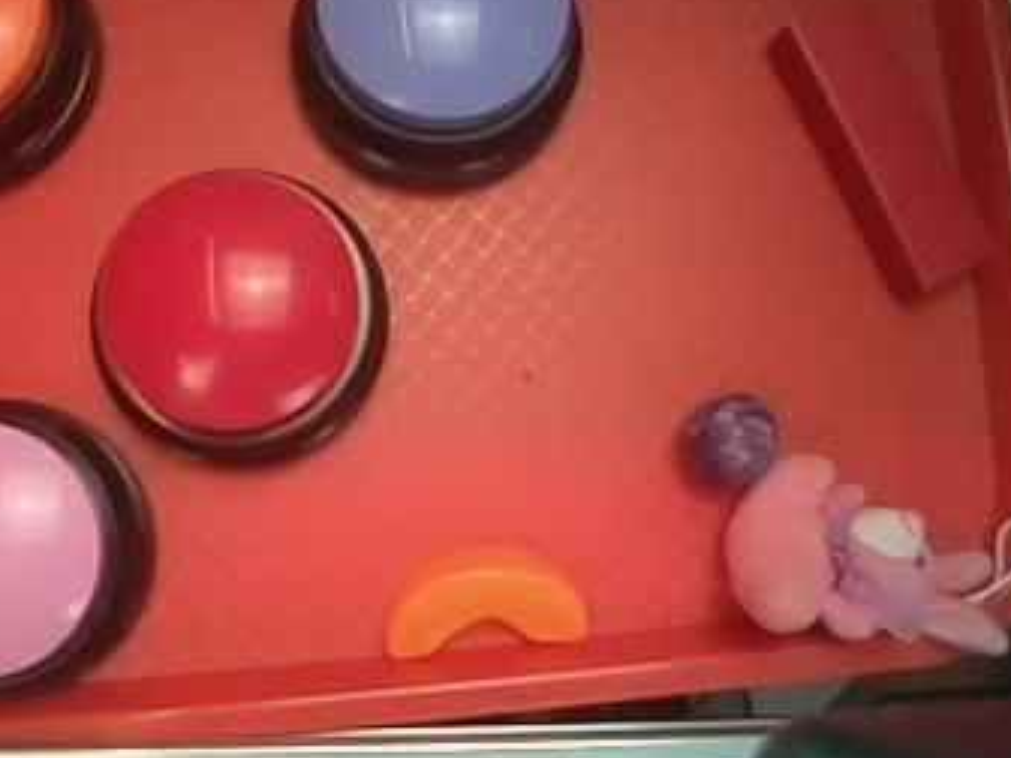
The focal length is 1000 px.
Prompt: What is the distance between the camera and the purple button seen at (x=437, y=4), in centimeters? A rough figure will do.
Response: 27

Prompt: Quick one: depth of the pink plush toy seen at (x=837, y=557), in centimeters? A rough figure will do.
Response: 28

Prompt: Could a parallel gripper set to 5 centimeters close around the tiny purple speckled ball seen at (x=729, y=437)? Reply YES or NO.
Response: YES.

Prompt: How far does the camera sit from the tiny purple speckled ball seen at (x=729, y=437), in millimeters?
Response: 278

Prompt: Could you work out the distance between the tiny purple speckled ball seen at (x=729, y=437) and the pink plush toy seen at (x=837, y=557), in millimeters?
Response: 45

